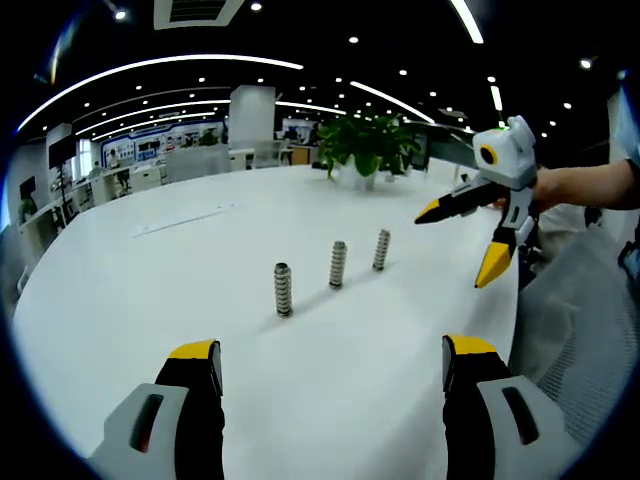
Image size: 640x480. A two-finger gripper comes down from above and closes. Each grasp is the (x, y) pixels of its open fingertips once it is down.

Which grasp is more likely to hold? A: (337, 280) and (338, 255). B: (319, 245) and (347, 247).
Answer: A

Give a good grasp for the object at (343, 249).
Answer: [[330, 257], [345, 277]]

